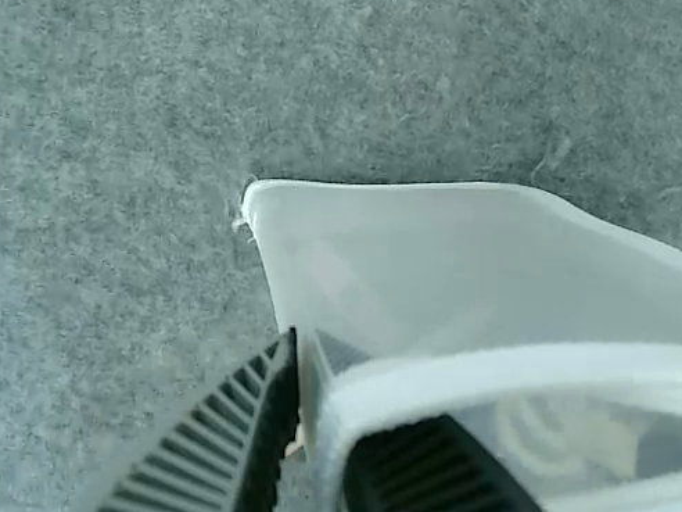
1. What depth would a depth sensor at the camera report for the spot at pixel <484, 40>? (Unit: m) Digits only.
0.297
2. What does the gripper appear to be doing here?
It seems to be gripping the side of a whitish, translucent plastic object.
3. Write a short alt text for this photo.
Dark ribbed gripper fingers on either side of the wall of a translucent white plastic object, above a grey fuzzy surface.
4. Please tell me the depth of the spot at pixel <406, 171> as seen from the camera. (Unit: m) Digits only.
0.290
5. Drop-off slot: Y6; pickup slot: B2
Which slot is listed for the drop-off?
The drop-off slot is Y6.
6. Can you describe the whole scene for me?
A whitish, translucent plastic object with a thick white rim sits over a grey, felt-like surface. Two dark, ribbed gripper fingers reach in from the bottom of the view, one on either side of the object's wall. Something pale is partly visible at the lower right.
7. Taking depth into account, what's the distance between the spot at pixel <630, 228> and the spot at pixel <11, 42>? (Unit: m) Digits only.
0.290
